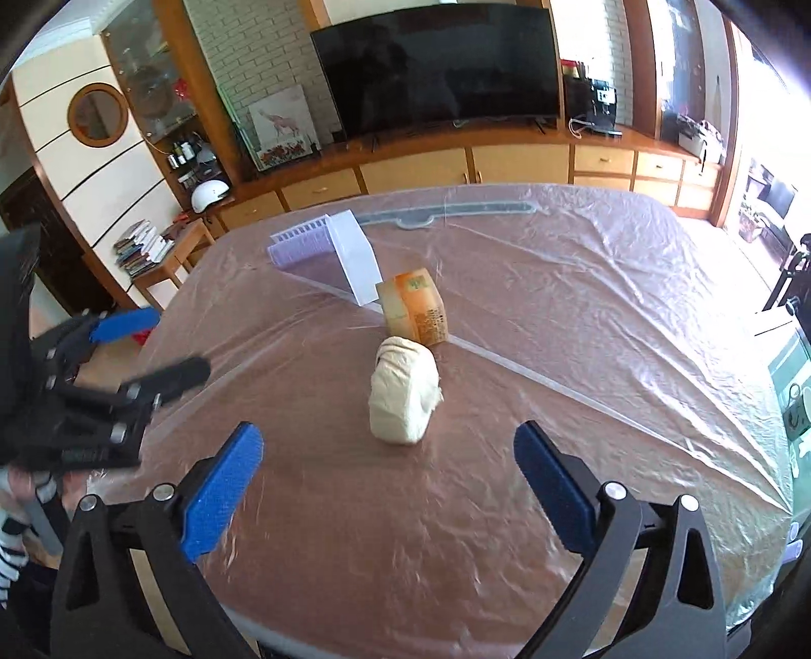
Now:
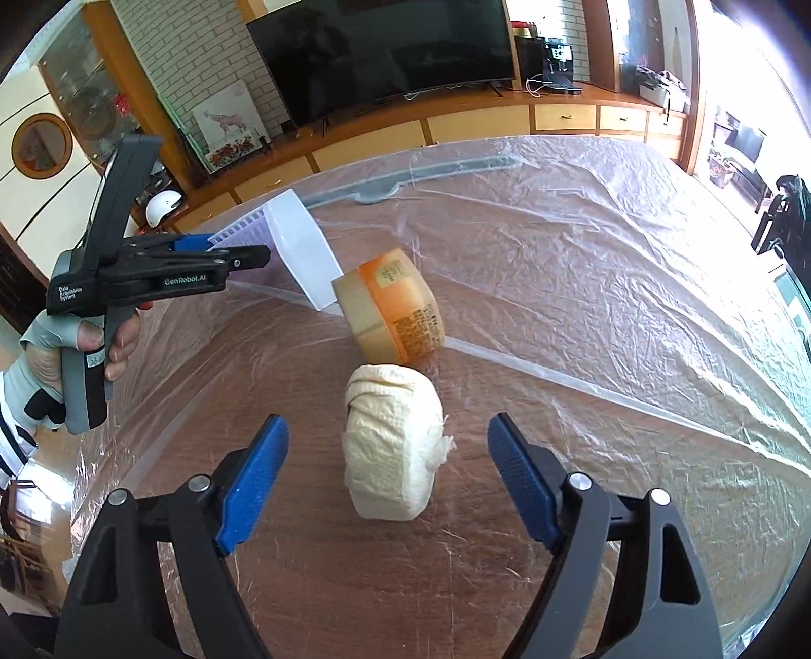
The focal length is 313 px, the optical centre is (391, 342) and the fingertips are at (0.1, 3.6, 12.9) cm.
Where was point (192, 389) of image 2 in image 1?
[247, 352]
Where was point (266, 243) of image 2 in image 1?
[322, 248]
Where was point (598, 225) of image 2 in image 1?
[585, 267]
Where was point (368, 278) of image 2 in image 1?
[400, 285]
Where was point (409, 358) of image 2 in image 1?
[421, 342]
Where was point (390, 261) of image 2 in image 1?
[416, 276]
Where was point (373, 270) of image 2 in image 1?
[405, 280]
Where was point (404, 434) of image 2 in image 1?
[410, 375]
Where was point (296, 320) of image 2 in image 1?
[342, 310]
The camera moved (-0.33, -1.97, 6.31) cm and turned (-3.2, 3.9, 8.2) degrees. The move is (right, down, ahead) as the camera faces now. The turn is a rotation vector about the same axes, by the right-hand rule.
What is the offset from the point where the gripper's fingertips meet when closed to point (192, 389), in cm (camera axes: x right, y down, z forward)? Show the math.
Match in image 1: (247, 352)
Lens distortion: too large to triangulate
Estimated depth ≈ 18.8 cm
Right of the camera ≈ -14.1 cm
Down from the camera ≈ 3.3 cm
From the fingertips = (right, down, depth) - fingertips = (-14.1, 3.3, 18.8) - (0.1, 3.6, 12.9) = (-14.2, -0.3, 5.9) cm
Would closing now pinch that exact spot? no
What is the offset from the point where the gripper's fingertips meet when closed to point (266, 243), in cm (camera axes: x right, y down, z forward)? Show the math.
Match in image 1: (322, 248)
Lens distortion: too large to triangulate
Estimated depth ≈ 23.5 cm
Right of the camera ≈ -10.3 cm
Down from the camera ≈ -8.2 cm
From the fingertips = (right, down, depth) - fingertips = (-10.3, -8.2, 23.5) - (0.1, 3.6, 12.9) = (-10.4, -11.8, 10.6) cm
Would closing now pinch that exact spot? no
